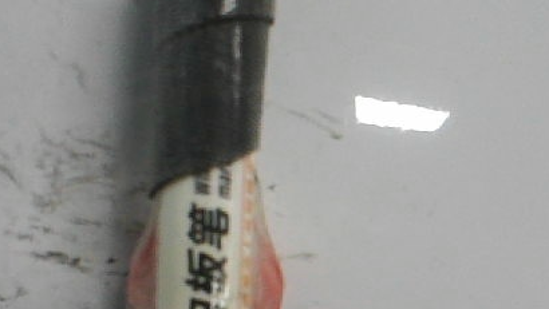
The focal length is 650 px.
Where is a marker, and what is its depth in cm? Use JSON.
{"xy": [204, 278], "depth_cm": 10.1}
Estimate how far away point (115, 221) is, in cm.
12.5
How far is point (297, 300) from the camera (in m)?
0.135
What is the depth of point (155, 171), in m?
0.104
